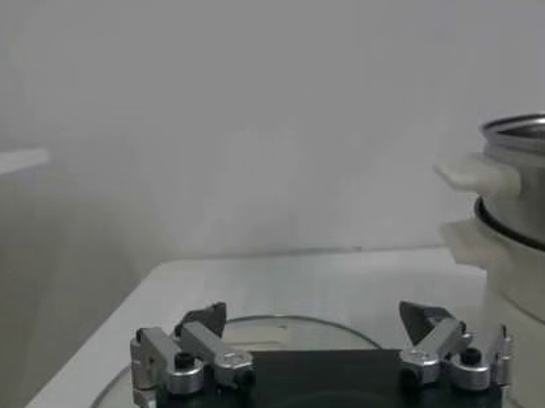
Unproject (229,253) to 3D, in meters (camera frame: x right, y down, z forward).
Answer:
(-0.072, 0.084, 0.733)

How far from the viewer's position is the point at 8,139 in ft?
2.38

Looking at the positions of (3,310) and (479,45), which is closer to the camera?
(479,45)

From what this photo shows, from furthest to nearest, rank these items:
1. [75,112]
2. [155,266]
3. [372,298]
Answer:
[155,266]
[75,112]
[372,298]

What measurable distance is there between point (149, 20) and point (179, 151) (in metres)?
0.20

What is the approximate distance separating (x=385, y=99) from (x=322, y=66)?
0.11 m

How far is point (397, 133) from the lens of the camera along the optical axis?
652 millimetres

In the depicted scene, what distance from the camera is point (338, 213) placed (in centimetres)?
69.4

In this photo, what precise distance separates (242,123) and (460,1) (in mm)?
359

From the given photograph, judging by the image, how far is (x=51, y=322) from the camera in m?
0.81

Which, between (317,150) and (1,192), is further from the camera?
(1,192)

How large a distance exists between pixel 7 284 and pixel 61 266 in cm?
11.4

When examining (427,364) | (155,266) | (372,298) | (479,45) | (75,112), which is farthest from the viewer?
(155,266)

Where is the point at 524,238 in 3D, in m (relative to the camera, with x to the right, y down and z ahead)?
(0.177, 0.024, 0.294)

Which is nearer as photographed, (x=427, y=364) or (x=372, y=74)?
(x=427, y=364)

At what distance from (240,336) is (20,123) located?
0.52 meters

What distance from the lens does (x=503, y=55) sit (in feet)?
1.99

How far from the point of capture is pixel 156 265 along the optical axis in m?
0.75

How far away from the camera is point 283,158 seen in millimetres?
681

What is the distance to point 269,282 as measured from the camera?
620 millimetres

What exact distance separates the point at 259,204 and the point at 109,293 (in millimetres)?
321

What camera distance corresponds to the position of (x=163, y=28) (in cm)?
65.1

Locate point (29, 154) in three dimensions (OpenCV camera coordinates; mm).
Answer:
(-337, -69, 611)
